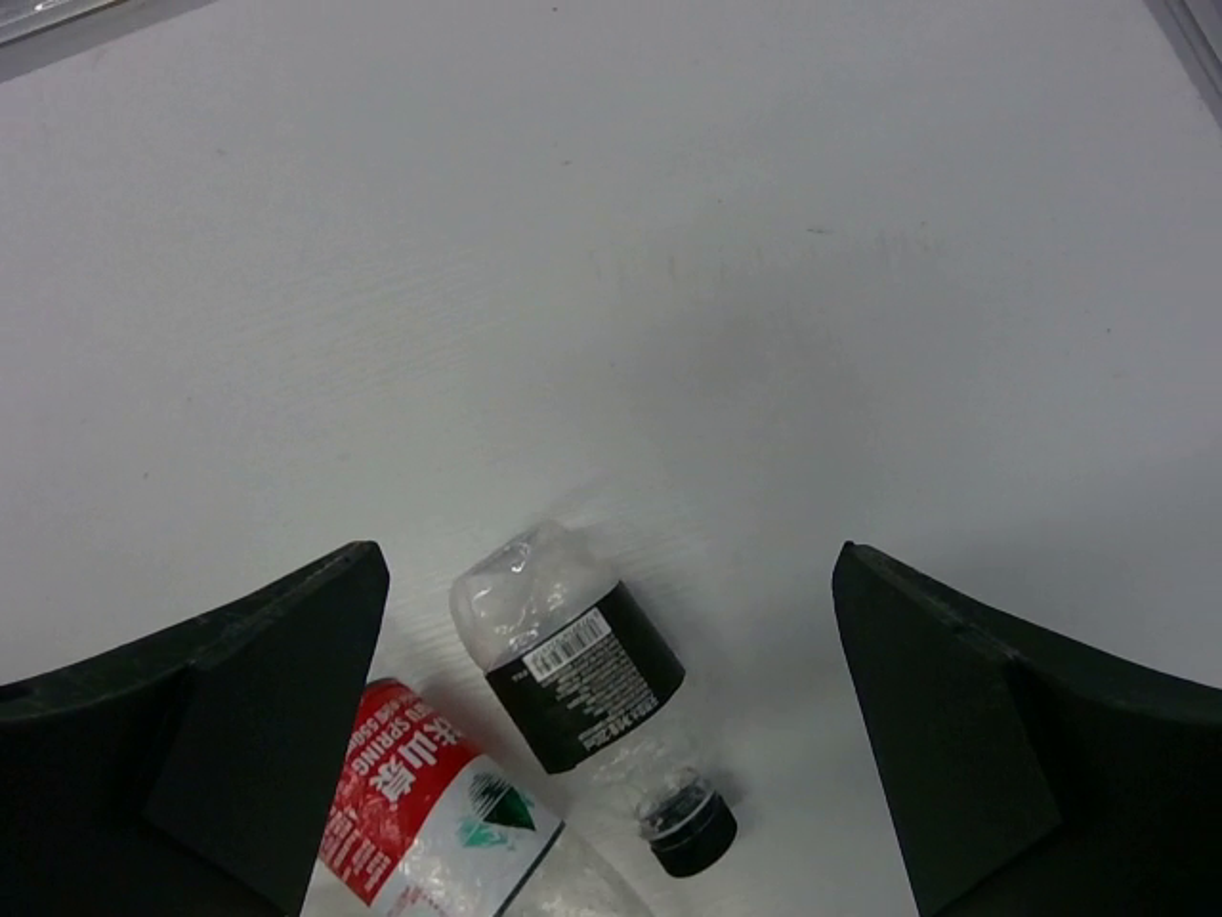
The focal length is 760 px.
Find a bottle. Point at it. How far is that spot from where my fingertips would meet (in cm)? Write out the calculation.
Where the fingertips would meet: pixel (604, 561), depth ≈ 14.9 cm
Bottle: pixel (566, 648), depth ≈ 25.1 cm
Ahead = object depth − fingertip depth = 25.1 − 14.9 = 10.2 cm
Right of the fingertips ≈ -1.3 cm
Down from the fingertips ≈ 4.4 cm
Straight-line distance = √(ahead² + right² + down²) = √(10.2² + (-1.3)² + 4.4²) = 11.2 cm
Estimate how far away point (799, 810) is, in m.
0.288
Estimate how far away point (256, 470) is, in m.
0.342
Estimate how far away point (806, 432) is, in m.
0.316
